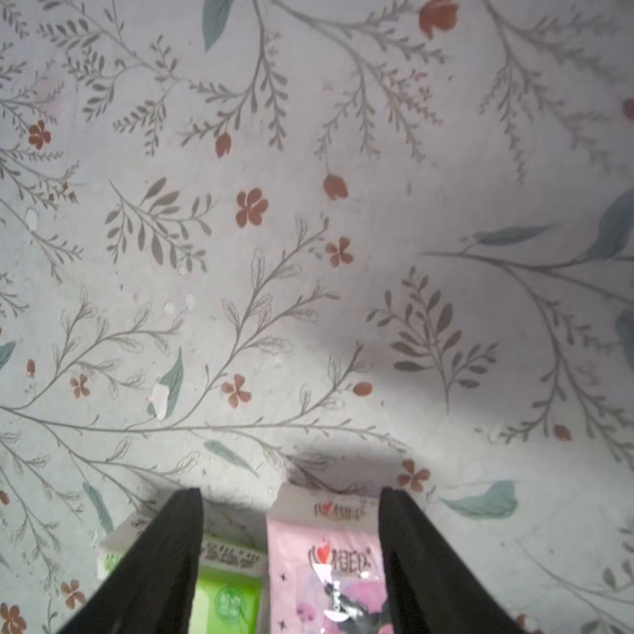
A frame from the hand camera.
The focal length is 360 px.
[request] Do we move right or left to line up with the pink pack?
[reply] Pretty sure it's right.
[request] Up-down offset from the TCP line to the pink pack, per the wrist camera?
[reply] That's 1.8in down, gripper frame.
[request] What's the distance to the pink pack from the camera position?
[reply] Its depth is about 5.0in.
